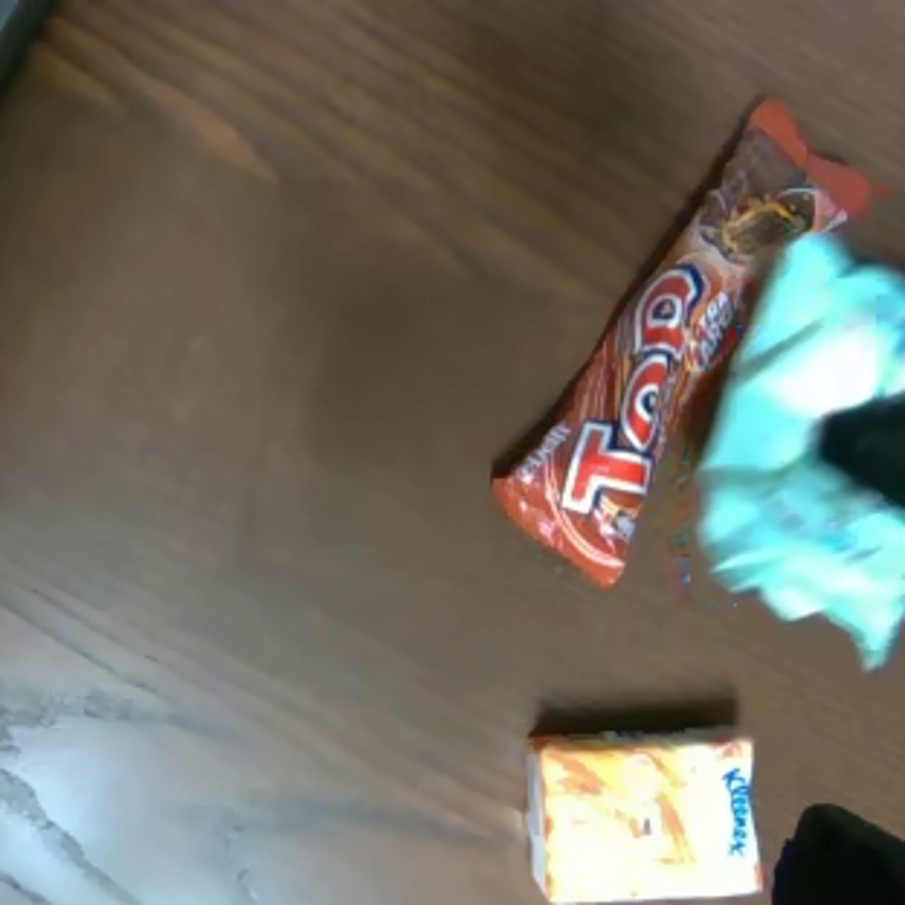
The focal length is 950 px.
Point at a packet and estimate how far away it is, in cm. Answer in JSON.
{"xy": [787, 192], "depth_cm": 32.3}
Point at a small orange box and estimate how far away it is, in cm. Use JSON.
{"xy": [645, 828], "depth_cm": 30.7}
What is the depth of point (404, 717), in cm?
33.3
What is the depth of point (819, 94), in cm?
34.6
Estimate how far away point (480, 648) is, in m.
0.335
